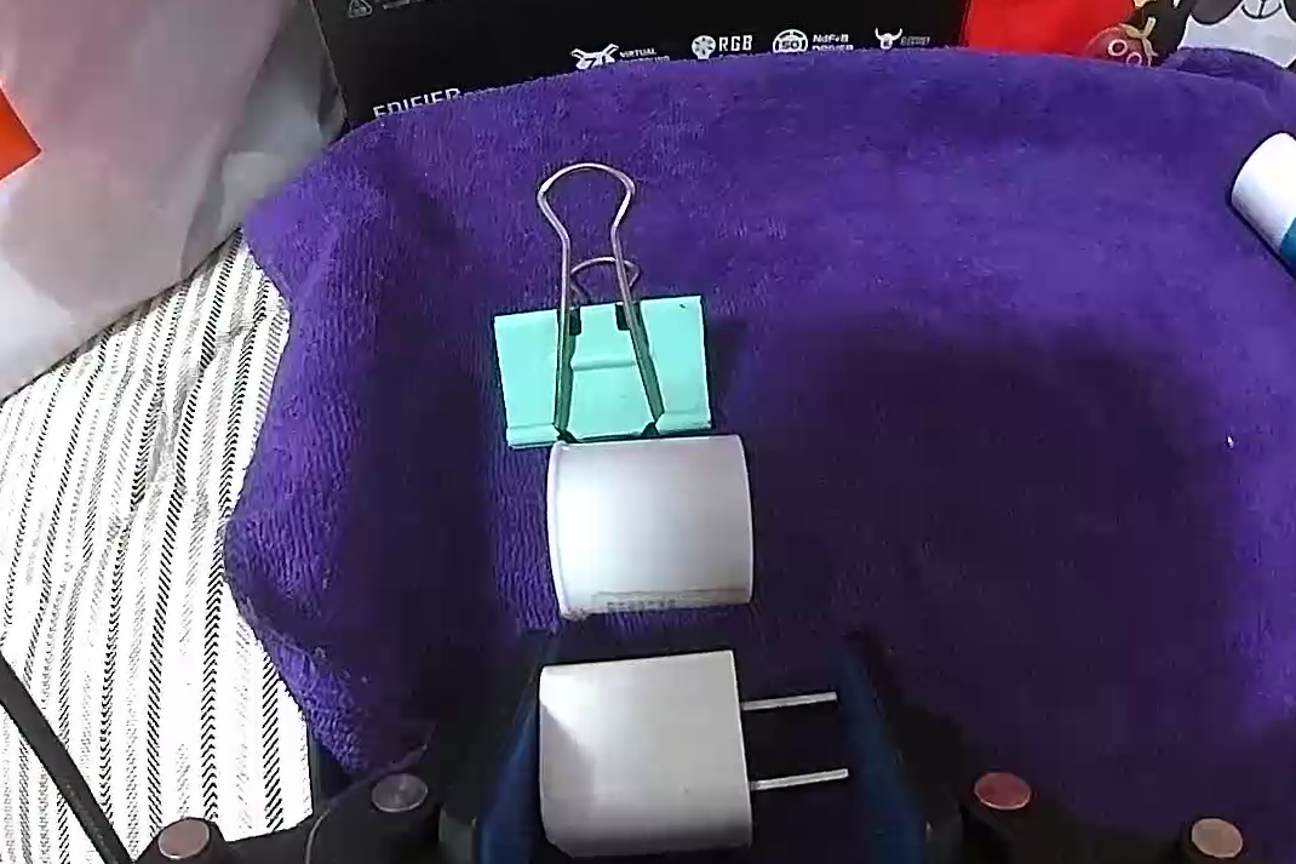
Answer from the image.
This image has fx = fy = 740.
Query: Would the white plug charger lead if the white plug charger and the green binder clip got reeled in toward the camera together?
Result: yes
Query: A gripper starting at the camera moves straight at a fixed speed. Which of the green binder clip or the white plug charger takes less time to reach?
Result: the white plug charger
Query: The purple towel at pixel (1014, 469) would end up on which side, left or right, if the picture were turned through 360°?
Result: right
